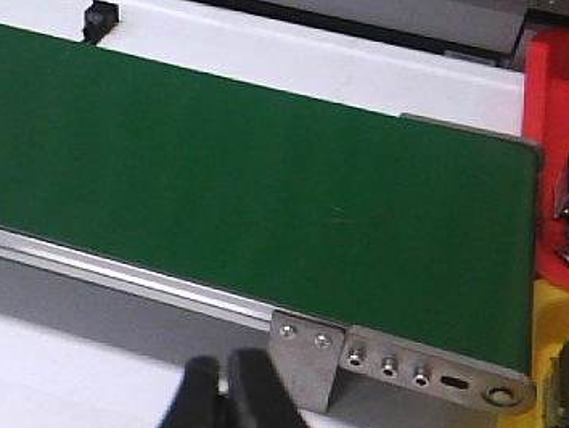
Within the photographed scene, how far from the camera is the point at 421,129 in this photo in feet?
1.44

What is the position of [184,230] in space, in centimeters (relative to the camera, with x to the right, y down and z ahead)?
(-4.8, 0.8, 37.4)

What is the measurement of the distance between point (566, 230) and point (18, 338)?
12.18 inches

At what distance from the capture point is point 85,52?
0.46 meters

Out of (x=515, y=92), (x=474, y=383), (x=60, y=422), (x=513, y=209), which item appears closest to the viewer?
(x=474, y=383)

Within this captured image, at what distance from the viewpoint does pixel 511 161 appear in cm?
42.9

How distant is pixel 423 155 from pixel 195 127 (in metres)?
0.12

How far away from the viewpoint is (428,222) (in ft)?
1.29

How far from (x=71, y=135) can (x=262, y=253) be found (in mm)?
125

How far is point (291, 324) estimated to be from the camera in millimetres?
351

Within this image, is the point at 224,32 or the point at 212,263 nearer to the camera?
the point at 212,263

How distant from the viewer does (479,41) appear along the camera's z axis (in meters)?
0.61

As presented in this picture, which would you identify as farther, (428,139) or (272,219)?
(428,139)

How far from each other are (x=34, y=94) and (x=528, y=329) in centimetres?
28.0

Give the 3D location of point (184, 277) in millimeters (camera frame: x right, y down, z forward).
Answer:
(-45, 29, 355)

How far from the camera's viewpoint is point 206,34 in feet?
1.99

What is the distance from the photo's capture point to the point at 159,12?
620 millimetres

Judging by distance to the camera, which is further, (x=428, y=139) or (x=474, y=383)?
(x=428, y=139)

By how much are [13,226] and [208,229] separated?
0.09 metres

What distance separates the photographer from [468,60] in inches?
24.15

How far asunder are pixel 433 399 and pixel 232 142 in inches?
6.53

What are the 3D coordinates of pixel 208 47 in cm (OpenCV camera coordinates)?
(-5.8, -12.6, 59.5)

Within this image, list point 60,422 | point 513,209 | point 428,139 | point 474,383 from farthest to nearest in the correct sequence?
1. point 428,139
2. point 513,209
3. point 60,422
4. point 474,383
